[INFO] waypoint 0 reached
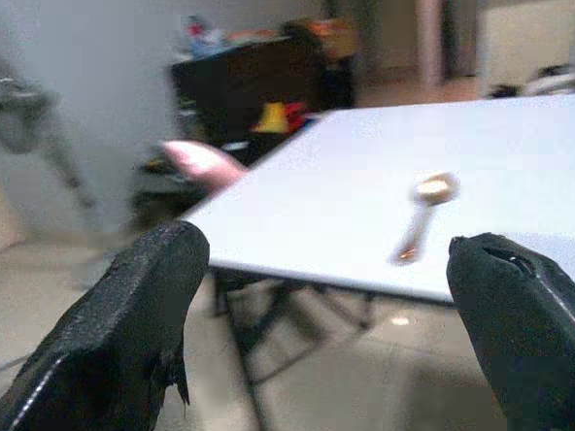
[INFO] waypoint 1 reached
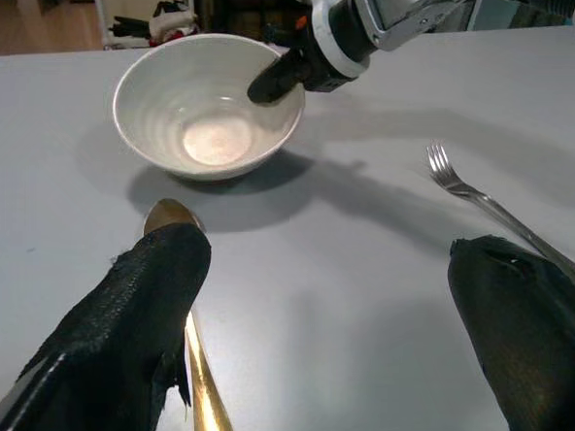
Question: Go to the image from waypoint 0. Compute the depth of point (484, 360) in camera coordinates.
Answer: That's 8.2 cm.

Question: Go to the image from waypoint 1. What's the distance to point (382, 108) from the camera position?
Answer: 45.6 cm.

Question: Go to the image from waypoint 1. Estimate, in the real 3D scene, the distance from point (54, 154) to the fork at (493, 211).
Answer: approx 39.3 cm

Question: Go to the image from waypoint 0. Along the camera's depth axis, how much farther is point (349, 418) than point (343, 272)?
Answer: Roughly 51.9 cm.

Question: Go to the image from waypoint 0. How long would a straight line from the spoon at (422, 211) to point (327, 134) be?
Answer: Somewhere around 43.1 cm.

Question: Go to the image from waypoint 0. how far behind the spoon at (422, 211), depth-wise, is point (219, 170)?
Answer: That's about 48.3 cm.

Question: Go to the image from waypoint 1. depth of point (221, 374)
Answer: 22.2 cm from the camera.

